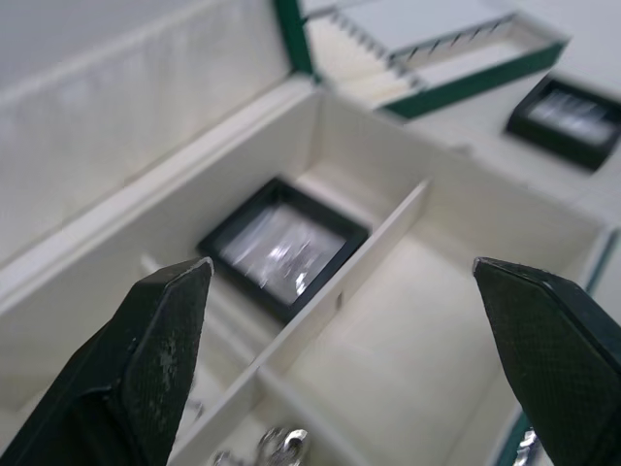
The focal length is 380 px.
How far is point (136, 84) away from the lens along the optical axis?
169 millimetres

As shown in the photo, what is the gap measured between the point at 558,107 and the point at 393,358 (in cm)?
23.4

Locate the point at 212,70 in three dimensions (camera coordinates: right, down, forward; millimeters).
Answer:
(-49, -82, 193)

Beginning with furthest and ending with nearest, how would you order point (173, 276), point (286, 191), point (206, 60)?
point (286, 191), point (206, 60), point (173, 276)

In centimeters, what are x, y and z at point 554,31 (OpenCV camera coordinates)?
(22.9, -18.8, 35.3)

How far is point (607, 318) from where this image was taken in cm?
6.5

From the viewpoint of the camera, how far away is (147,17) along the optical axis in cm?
16.2

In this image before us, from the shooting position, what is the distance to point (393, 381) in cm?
18.3

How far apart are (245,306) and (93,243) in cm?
8.0

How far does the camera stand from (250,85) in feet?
0.695

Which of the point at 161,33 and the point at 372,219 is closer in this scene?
the point at 161,33

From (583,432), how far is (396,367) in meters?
0.129

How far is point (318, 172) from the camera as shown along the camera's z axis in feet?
0.861

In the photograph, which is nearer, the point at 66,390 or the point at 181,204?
the point at 66,390

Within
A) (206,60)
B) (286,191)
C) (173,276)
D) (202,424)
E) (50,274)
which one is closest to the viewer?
(173,276)

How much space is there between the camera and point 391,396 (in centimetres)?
17.9

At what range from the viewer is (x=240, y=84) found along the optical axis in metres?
0.207

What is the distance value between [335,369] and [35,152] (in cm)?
16.1

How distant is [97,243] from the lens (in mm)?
169

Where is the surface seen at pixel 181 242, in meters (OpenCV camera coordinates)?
(-0.067, 0.005, 0.199)

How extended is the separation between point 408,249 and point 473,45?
0.241 meters

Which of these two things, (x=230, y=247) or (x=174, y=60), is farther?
(x=230, y=247)

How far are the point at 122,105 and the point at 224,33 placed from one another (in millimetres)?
63
